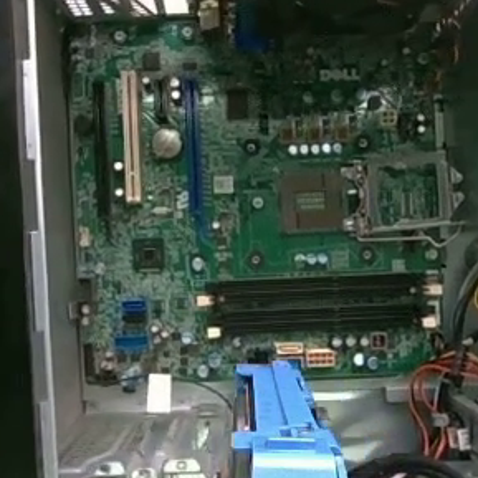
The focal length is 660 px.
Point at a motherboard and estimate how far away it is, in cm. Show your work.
Position in the image: (265, 186)
Endpoints: (77, 201), (457, 192)
Size in the image = √((457 − 77)² + (201 − 192)²) = 380 px
Physical size ≈ 24.6 cm
Distance = focal length × physical size ÷ size in the image = 660 × 24.6 ÷ 380 = 42.7 cm
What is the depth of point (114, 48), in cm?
43.4
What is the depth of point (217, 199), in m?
0.436
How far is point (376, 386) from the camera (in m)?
0.448
